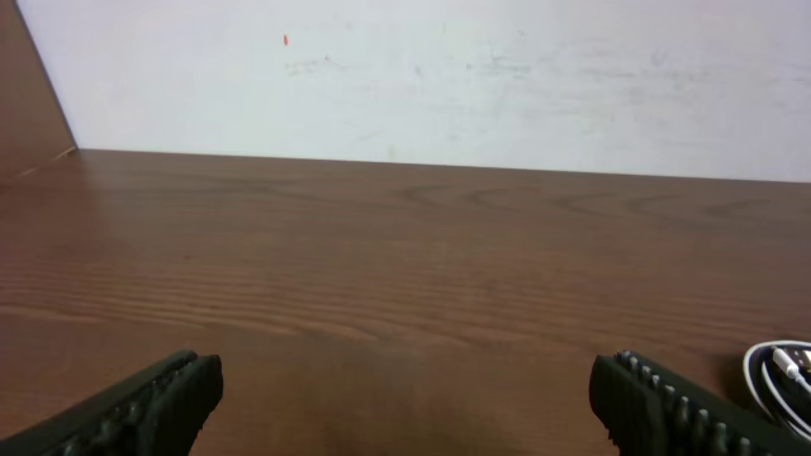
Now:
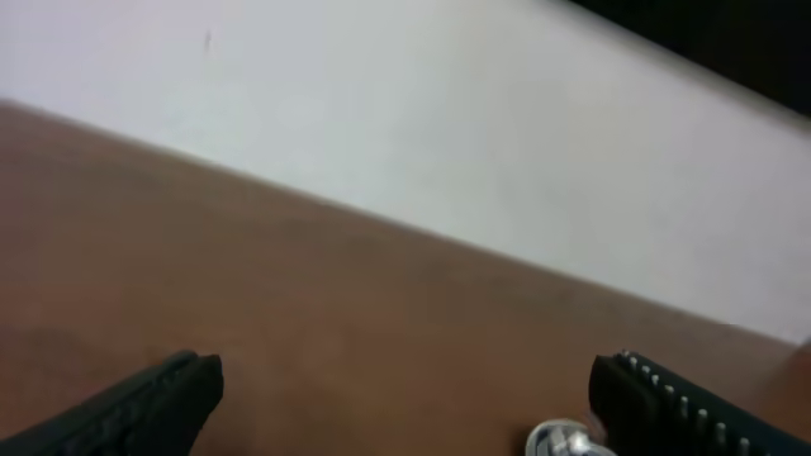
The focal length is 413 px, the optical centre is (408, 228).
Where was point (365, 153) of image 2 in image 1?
[460, 106]
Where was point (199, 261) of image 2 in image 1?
[327, 246]
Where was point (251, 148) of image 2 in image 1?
[349, 135]
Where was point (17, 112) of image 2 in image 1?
[161, 160]
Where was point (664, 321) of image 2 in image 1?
out of view
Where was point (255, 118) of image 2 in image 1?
[345, 104]
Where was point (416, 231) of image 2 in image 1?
[534, 174]
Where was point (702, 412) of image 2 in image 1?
on the gripper
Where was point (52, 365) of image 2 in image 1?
[226, 354]
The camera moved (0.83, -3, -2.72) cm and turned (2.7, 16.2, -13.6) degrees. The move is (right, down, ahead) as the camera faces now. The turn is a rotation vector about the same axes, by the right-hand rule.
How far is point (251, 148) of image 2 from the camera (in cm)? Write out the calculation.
Match in image 1: (349, 135)
Lens distortion: small
With the camera's turn undone = (349, 135) rotated by (-2.7, -16.2, 13.6) degrees = (248, 122)
Parallax in y = 122 - 148 = -26 px
Pixels from centre = 122 - 228 = -106 px
Depth = (focal length · move down - pixels from centre · move ahead) / parallax = (413 · (-3) - (-106) · (-2.72)) / (-26) = (-1239 - 288.32) / (-26) = -1527.32 / (-26) = 58.7 cm
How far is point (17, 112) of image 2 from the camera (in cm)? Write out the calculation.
Match in image 1: (161, 160)
Lens distortion: small
With the camera's turn undone = (161, 160) rotated by (-2.7, -16.2, 13.6) degrees = (-1, 80)
Parallax in y = 80 - 112 = -32 px
Pixels from centre = 80 - 228 = -148 px
Depth = (focal length · move down - pixels from centre · move ahead) / parallax = (413 · (-3) - (-148) · (-2.72)) / (-32) = (-1239 - 402.56) / (-32) = -1641.56 / (-32) = 51.3 cm
